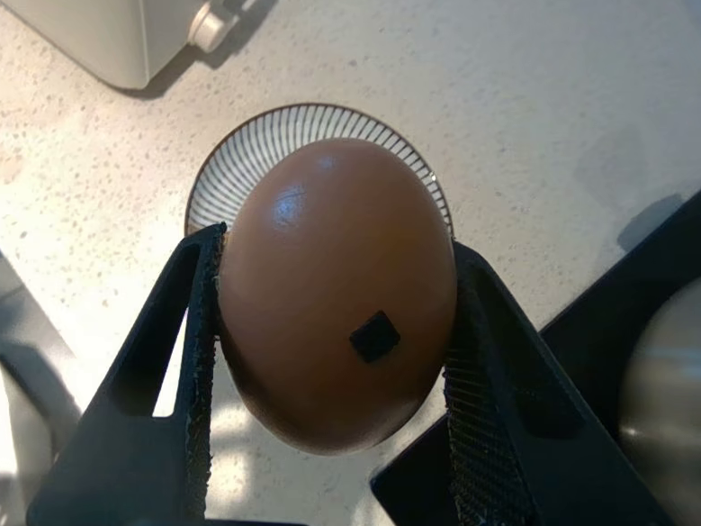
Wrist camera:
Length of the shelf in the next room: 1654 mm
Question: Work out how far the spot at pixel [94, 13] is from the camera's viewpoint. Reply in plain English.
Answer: The depth is 295 mm.

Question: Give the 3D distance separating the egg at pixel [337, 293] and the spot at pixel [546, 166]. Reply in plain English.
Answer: I'd say 421 mm.

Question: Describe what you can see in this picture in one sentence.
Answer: Two black gripper fingers hold a brown egg with a small dark diamond-shaped mark above a pale speckled counter, with a striped round dish behind it.

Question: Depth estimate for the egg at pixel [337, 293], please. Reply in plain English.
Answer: Somewhere near 97 mm.

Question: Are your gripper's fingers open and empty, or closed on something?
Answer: Closed on something

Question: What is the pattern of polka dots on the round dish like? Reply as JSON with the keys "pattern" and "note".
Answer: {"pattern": "thin dark lines", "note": "The round dish has no polka dots; it has thin dark lines on a pale background."}

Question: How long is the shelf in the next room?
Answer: 1654 mm

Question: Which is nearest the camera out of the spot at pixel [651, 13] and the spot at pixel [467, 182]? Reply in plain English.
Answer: The spot at pixel [467, 182].

